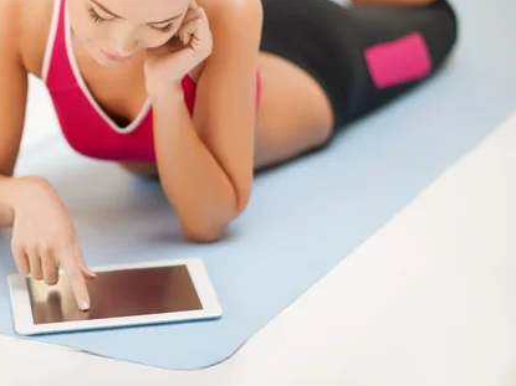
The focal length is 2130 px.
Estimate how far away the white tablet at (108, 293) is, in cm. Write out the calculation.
Edges: (11, 305), (214, 287)
Physical size ≈ 24.2 cm
Size in the image = √((214 − 11)² + (305 − 287)²) = 204 px
Depth = focal length × physical size / size in the image = 2130 × 24.2 / 204 = 252.7 cm
